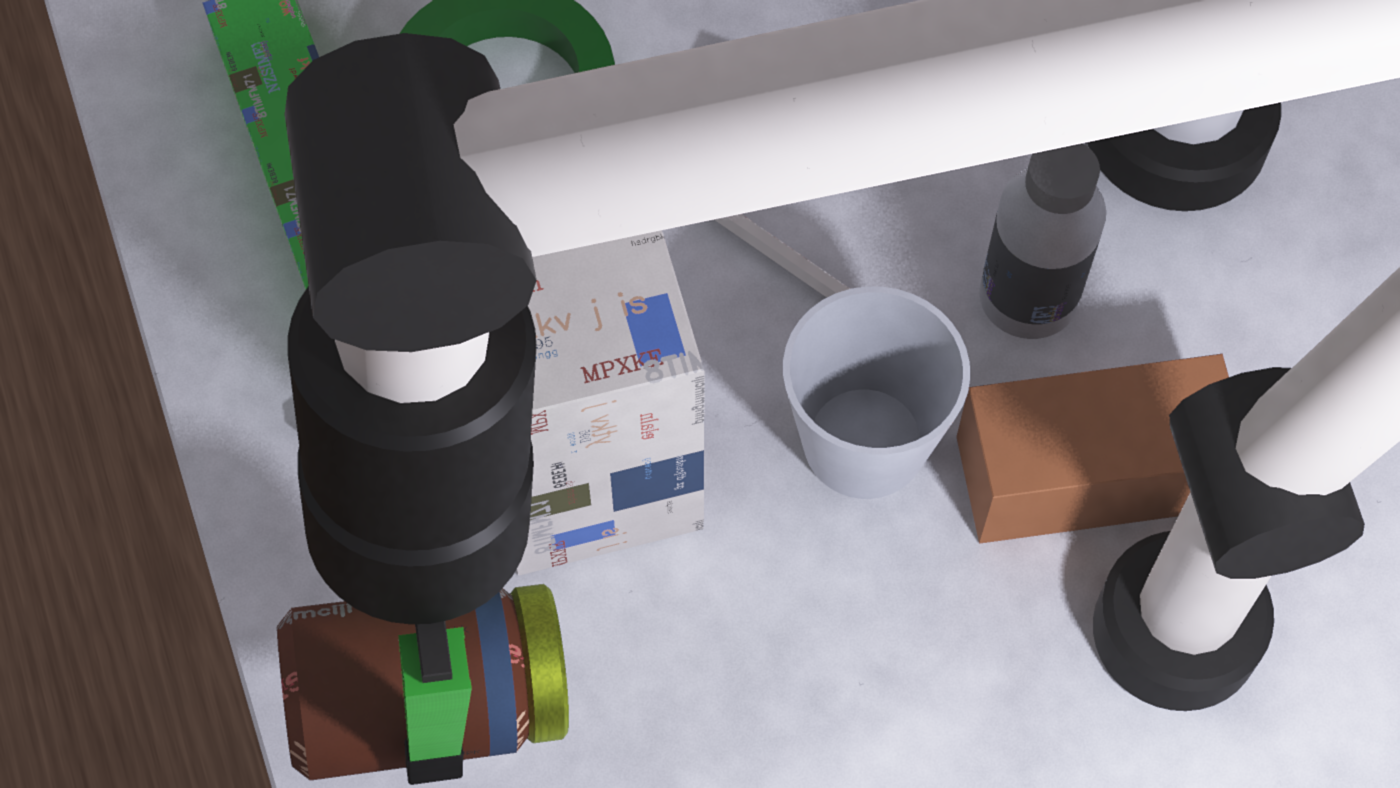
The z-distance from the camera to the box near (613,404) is 88cm.
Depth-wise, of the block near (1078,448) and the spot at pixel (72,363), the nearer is the block near (1078,448).
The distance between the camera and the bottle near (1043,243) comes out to 98cm.
